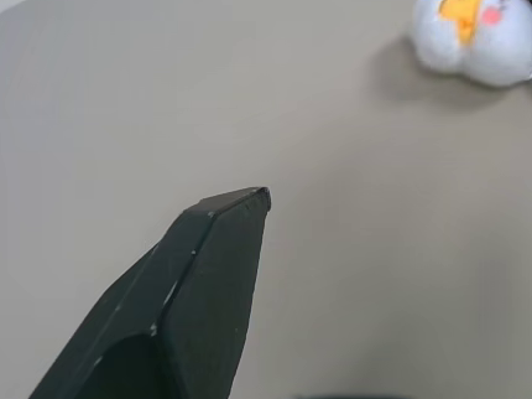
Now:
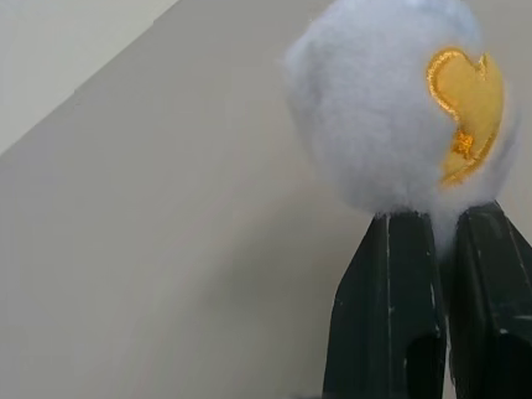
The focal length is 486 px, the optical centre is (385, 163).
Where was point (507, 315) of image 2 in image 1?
on the gripper
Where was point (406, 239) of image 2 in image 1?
on the gripper
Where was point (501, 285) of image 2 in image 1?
on the gripper
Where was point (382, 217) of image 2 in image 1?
on the gripper
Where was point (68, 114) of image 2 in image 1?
out of view
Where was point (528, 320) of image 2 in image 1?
on the gripper
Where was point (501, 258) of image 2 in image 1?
on the gripper
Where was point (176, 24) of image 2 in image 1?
out of view
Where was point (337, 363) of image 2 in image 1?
on the gripper
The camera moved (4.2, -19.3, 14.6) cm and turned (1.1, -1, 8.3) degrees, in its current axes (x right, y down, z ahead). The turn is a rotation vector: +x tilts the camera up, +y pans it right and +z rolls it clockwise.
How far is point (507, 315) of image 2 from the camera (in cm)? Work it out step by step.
Match in image 1: it moves with the camera, so can't triangulate
Depth ≈ 6.4 cm
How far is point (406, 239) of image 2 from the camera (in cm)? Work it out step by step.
Match in image 1: it moves with the camera, so can't triangulate
Depth ≈ 7.3 cm
